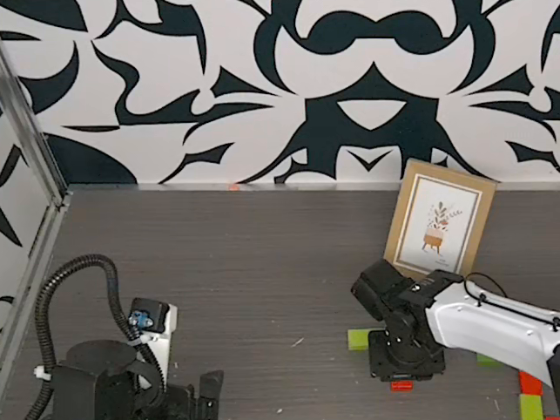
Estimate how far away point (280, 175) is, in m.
1.254
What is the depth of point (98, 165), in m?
1.232
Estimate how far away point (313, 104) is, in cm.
113.7
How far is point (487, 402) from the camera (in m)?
0.963
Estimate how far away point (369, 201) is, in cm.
124.3
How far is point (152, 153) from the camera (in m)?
1.213
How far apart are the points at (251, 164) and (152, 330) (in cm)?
64.8
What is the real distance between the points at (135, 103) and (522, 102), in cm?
66.2
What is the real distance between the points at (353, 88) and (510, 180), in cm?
36.9
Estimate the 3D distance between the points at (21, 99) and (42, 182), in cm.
17.4
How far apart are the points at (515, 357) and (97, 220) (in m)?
0.867
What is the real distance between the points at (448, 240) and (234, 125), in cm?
43.0
